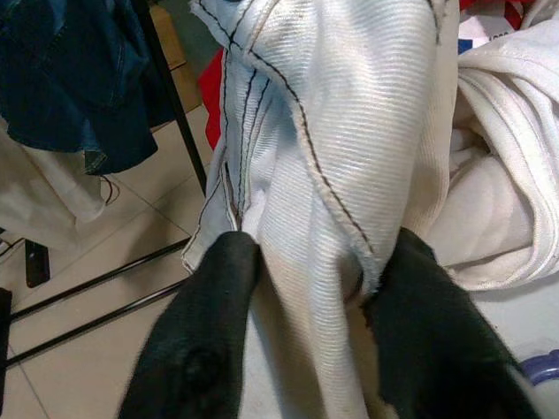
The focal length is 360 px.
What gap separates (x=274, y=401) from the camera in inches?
4.00

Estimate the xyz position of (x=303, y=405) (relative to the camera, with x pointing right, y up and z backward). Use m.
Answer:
(0.006, -0.051, -0.093)

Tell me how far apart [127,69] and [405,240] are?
67.3 cm

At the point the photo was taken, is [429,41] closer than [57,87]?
Yes

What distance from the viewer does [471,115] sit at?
163mm

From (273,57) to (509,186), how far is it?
0.120m

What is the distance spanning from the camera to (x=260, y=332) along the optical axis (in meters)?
0.101

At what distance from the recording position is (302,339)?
3.45 inches

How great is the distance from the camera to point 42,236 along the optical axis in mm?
769

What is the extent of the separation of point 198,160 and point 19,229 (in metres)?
0.387

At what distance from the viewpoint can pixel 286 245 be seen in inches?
3.36

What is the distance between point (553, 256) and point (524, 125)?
0.176 ft

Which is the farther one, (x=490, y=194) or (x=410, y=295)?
(x=490, y=194)

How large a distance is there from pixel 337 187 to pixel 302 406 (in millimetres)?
62

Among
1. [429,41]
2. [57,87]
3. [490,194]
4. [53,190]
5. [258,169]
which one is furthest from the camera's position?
[53,190]

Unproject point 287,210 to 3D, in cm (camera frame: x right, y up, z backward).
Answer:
(0.2, 0.0, -8.3)

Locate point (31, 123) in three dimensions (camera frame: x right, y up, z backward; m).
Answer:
(-0.354, 0.123, -0.508)

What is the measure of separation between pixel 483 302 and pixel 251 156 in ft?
0.371

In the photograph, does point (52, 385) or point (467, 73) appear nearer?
point (467, 73)

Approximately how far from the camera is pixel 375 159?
0.200 feet

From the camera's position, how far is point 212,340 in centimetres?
6.2

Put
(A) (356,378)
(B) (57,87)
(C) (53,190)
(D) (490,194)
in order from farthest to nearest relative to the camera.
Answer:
(C) (53,190) → (B) (57,87) → (D) (490,194) → (A) (356,378)

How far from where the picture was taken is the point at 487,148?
6.37 inches
